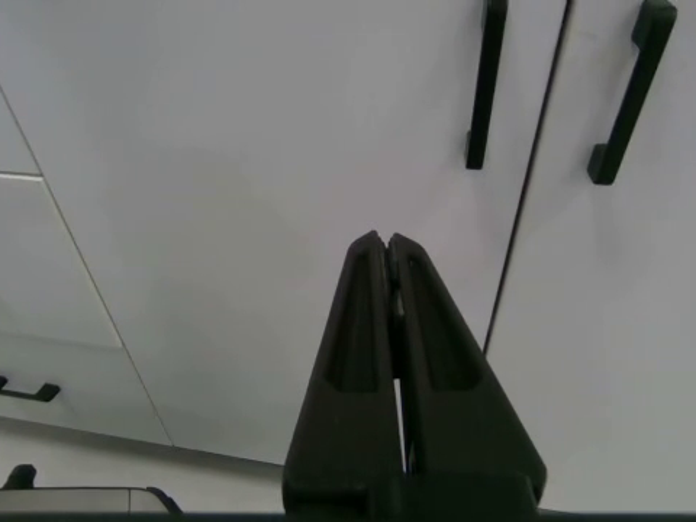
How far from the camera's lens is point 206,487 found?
695mm

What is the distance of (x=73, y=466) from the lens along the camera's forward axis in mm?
730

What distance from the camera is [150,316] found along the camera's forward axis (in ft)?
1.543

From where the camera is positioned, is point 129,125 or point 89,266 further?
point 89,266

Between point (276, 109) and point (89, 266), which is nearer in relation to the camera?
point (276, 109)

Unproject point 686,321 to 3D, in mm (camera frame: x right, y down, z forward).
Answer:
(247, 44, 338)

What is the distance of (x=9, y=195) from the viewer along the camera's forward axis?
40.3 centimetres

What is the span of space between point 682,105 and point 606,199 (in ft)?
0.213

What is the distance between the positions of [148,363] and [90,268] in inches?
5.38

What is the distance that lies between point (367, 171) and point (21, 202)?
12.05 inches

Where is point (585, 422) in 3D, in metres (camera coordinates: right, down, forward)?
(0.221, 0.151, 0.432)

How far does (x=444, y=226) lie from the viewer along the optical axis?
13.26 inches

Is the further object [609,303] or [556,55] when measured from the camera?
[609,303]

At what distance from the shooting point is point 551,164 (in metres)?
0.285

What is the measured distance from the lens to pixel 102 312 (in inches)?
19.00

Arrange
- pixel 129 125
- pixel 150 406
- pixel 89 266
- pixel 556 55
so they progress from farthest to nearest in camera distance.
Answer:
pixel 150 406, pixel 89 266, pixel 129 125, pixel 556 55

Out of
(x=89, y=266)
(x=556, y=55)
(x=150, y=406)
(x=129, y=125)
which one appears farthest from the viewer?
(x=150, y=406)

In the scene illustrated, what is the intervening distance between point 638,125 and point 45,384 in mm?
698

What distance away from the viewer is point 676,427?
16.19 inches

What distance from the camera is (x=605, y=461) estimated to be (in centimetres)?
46.6

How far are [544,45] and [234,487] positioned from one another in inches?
27.17

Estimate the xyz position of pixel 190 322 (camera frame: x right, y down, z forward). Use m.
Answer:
(-0.154, 0.061, 0.462)

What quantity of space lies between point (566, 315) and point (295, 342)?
24.1cm
